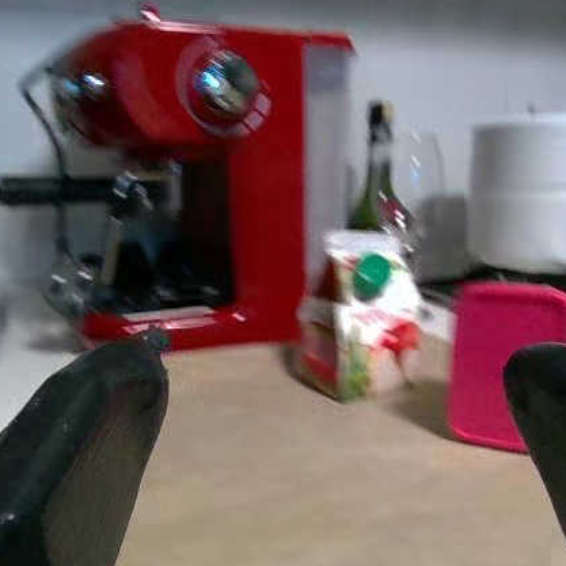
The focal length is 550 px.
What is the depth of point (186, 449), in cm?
32.2
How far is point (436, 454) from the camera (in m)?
0.314
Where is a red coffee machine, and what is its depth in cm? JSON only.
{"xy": [223, 120], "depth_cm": 45.0}
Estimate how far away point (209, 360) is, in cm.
46.9
